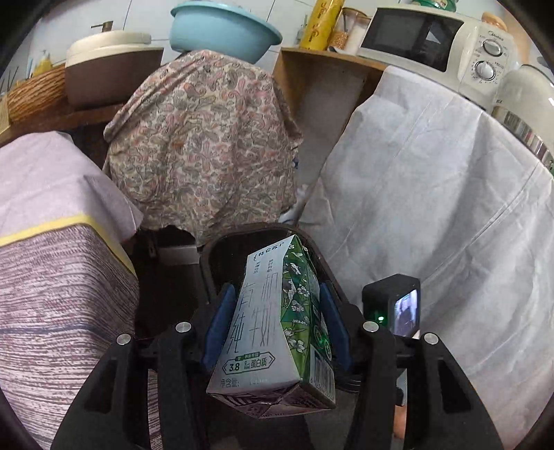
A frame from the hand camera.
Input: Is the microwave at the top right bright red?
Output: No, the microwave is white with a dark door window.
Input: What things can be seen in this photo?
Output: A carton held between two blue-tipped gripper fingers, a dark bin, a microwave, a light blue basin, a wicker basket, a floral cloth, a white cover and a striped cloth are in view.
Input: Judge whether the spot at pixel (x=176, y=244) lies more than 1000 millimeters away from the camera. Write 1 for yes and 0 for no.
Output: 0
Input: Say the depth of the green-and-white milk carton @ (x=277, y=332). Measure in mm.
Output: ~81 millimeters.
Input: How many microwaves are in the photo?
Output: There is one microwave.
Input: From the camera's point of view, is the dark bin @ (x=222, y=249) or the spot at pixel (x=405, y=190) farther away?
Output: The dark bin @ (x=222, y=249).
